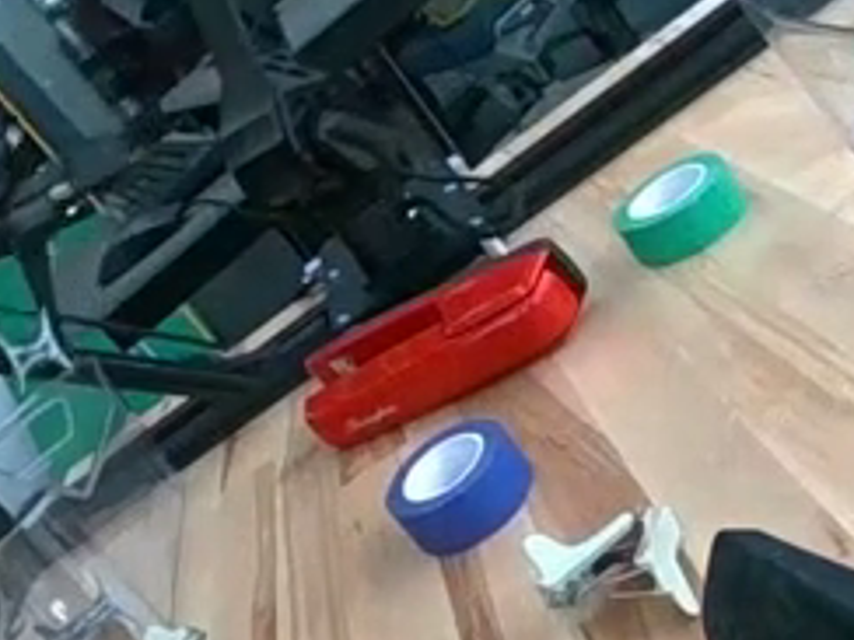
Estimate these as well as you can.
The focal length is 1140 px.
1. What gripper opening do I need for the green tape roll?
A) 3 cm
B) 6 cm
B)
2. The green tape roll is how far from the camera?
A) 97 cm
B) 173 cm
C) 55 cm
C)
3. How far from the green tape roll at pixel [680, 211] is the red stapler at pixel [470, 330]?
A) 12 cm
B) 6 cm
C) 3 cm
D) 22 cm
A)
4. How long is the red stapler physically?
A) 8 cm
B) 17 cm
B)
